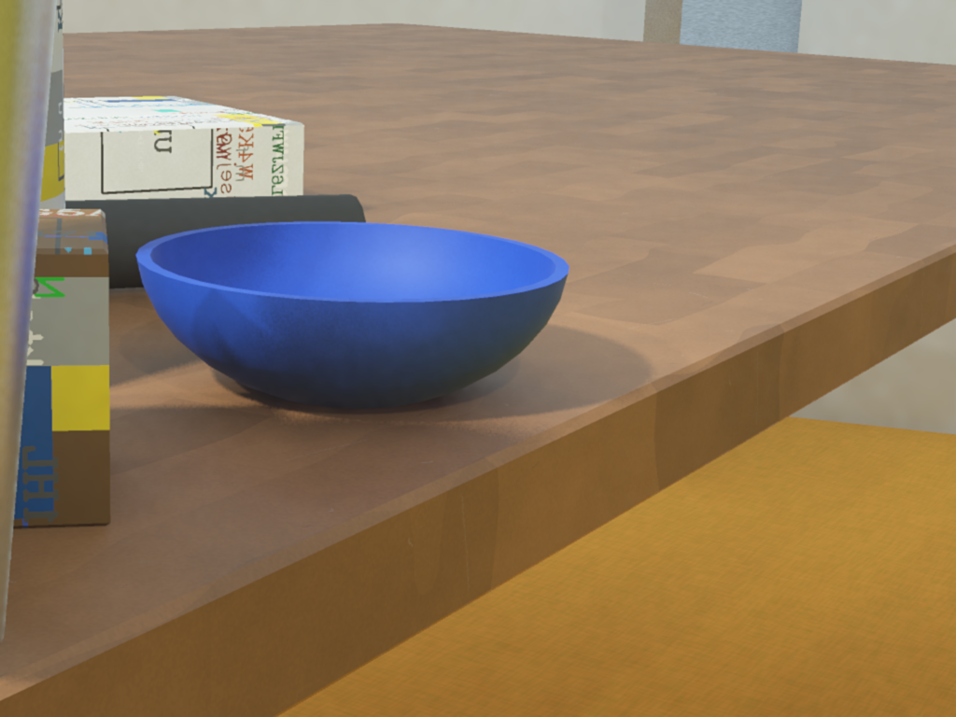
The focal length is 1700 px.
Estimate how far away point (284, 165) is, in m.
0.585
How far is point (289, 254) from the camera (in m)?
0.425
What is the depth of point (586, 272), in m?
0.539
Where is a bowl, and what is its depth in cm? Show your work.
Pixel: (351, 332)
Endpoints: (158, 315), (551, 315)
Size in the image = 551 - 158 = 393 px
Physical size ≈ 8.5 cm
Depth = focal length · physical size / size in the image = 1700 · 8.5 / 393 = 36.8 cm
